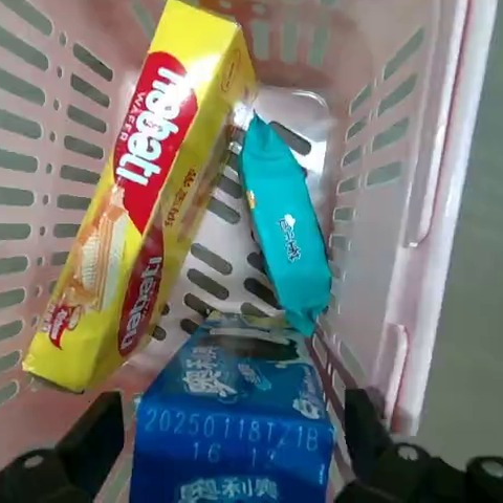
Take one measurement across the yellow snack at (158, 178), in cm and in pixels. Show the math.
Physical size: about 19.5 cm
Edges: (74, 390), (222, 19)
Size in the image = sqrt((222 - 74)^2 + (390 - 19)^2) = 399 px
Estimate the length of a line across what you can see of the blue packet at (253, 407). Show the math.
Physical size: about 5.8 cm
Edges: (138, 407), (324, 407)
Size in the image = 324 - 138 = 186 px
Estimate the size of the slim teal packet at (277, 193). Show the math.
Physical size: about 13.3 cm
Edges: (255, 115), (315, 327)
Size in the image = sqrt((315 - 255)^2 + (327 - 115)^2) = 220 px
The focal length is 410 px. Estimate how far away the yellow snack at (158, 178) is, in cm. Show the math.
Distance = focal length * physical size / size in the image = 410 * 19.5 / 399 = 20.0 cm
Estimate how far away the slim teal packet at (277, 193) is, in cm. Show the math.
Distance = focal length * physical size / size in the image = 410 * 13.3 / 220 = 24.8 cm
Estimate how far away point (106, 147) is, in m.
0.27
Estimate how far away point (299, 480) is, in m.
0.11
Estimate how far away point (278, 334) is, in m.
0.24
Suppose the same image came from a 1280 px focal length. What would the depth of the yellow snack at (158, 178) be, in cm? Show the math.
Distance = focal length * physical size / size in the image = 1280 * 19.5 / 399 = 62.6 cm
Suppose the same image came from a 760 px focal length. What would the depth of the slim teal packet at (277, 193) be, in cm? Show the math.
Distance = focal length * physical size / size in the image = 760 * 13.3 / 220 = 45.9 cm
